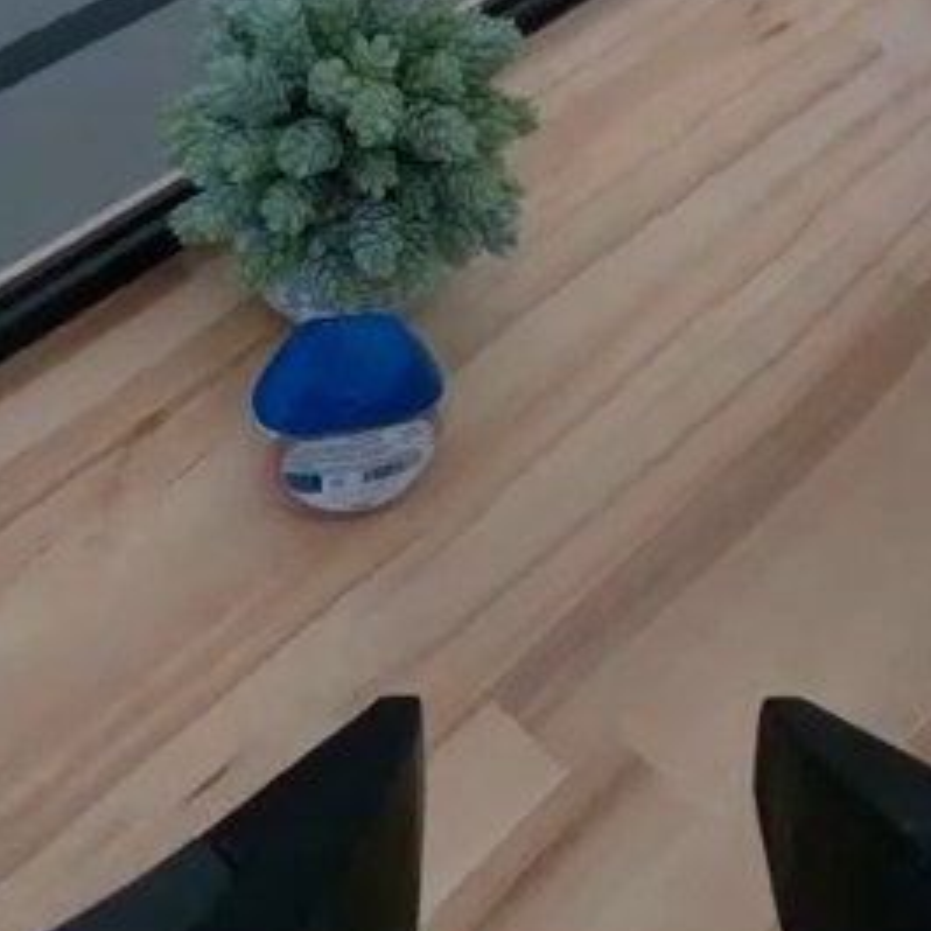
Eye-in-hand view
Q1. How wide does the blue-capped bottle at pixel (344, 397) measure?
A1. It's about 0.068 metres across.

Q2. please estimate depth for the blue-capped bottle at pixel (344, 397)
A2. 0.404 metres.

